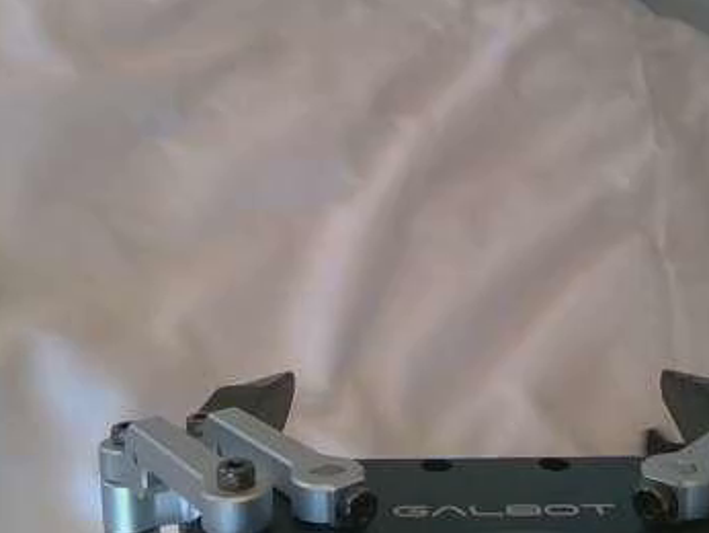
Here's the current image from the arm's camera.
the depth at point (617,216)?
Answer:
56.6 centimetres
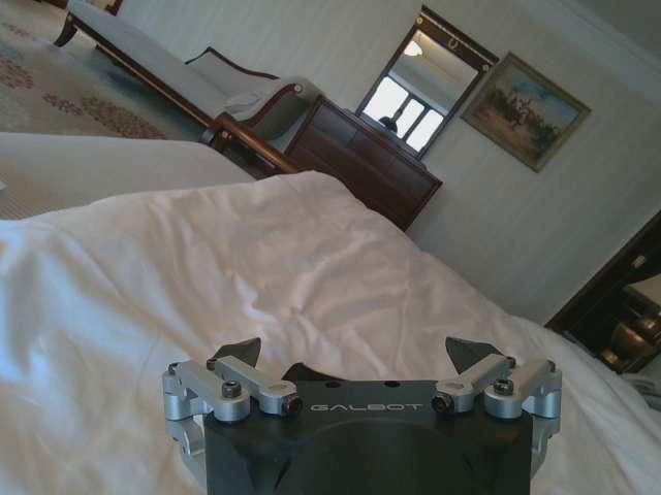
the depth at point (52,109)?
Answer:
215.2 centimetres
